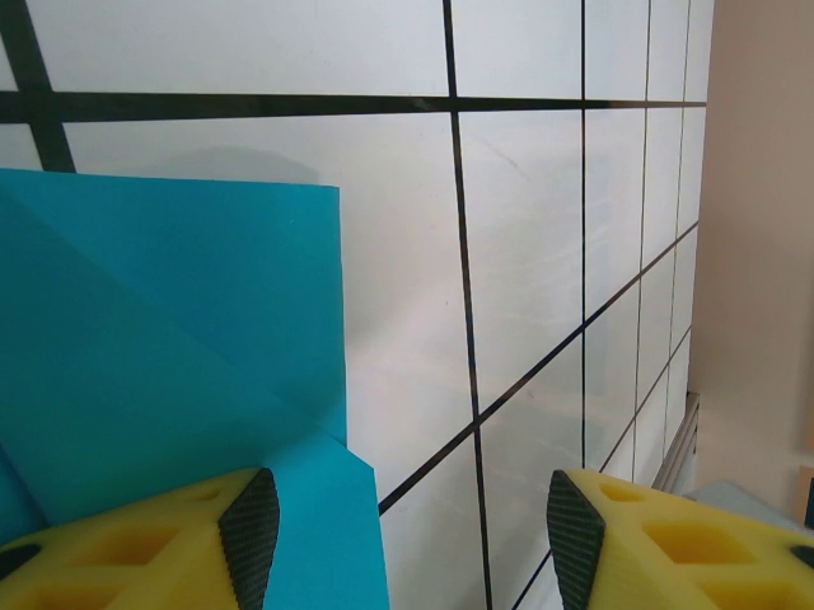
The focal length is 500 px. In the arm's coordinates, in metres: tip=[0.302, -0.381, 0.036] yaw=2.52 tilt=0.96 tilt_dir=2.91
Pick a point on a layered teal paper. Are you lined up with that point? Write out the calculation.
Layered teal paper: at (129, 406)
Going straight down, the gripper lands at: (325, 457)
Offset right in the picture ~ -0.039 m
Offset up in the picture ~ 0.023 m
Picture right, in the arm's axes = (cos(yaw), sin(yaw)) = (cos(2.52), sin(2.52)) = (-0.813, 0.582)
Picture up, in the arm's axes = (-sin(yaw), cos(yaw)) = (-0.582, -0.813)
Move = offset right * picture right + offset up * picture up = -0.039 * (-0.813, 0.582) + 0.023 * (-0.582, -0.813) = (0.018, -0.041) m
Goal = tip + move = (0.302, -0.381) + (0.018, -0.041) = (0.320, -0.422) m
Distance to move = sqrt(0.018**2 + (-0.041)**2) = 0.045 m
Lined up (within 0.02 m)? 0.045 >= 0.02, so no
